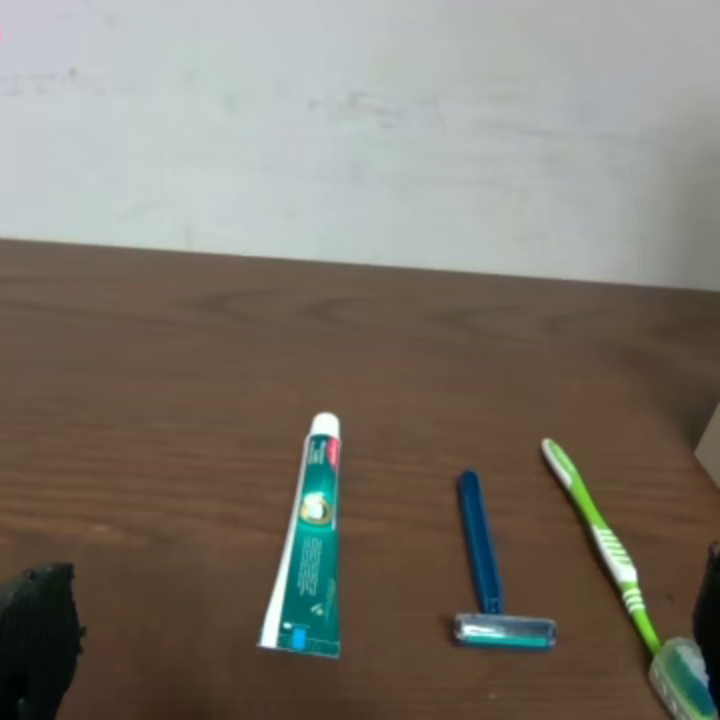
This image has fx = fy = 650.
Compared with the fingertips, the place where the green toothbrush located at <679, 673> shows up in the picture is lower.
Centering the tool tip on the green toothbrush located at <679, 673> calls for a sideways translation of 12.5 cm right.
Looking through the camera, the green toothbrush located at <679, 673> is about 26.4 cm away.
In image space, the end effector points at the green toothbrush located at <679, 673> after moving down.
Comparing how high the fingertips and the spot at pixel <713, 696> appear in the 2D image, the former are higher.
